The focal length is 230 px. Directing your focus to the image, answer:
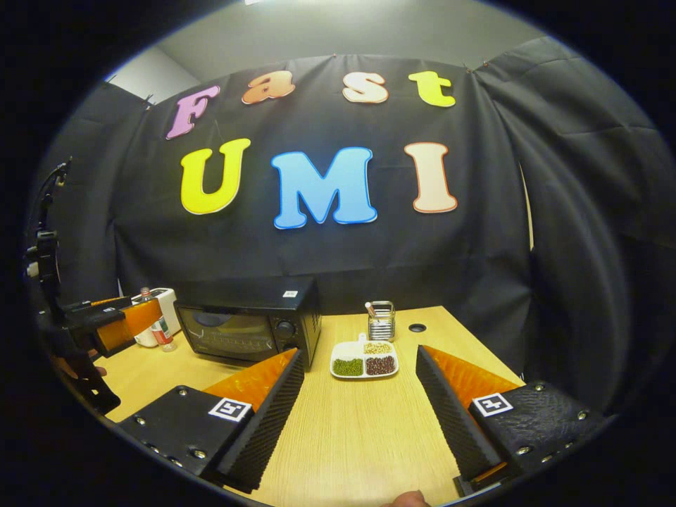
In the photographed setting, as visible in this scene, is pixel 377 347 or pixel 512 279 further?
pixel 512 279

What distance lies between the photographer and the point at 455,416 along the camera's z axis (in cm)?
6.1

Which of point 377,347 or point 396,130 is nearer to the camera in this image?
point 377,347

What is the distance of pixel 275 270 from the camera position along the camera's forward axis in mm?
739

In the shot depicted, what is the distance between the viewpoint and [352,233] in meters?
0.71

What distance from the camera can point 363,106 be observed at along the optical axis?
2.223 ft

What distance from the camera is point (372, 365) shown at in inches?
17.23

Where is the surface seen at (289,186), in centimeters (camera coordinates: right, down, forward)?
(-16.2, -24.8, 70.5)

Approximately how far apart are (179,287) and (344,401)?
84.1cm

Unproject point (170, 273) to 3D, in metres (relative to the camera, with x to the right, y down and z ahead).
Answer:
(-0.731, 0.092, 0.779)

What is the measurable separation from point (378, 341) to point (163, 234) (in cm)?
96.4

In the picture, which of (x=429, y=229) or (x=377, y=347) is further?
(x=429, y=229)

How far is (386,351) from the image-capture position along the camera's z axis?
18.95 inches

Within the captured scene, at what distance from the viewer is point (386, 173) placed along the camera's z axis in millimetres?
689

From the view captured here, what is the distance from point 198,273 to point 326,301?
0.52 metres

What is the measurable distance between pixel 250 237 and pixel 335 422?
0.67m

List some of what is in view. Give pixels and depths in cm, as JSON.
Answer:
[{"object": "food tray", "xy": [365, 360], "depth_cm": 46.1}, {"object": "closed electric oven", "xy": [247, 325], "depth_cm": 43.1}]

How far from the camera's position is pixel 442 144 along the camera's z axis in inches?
26.34
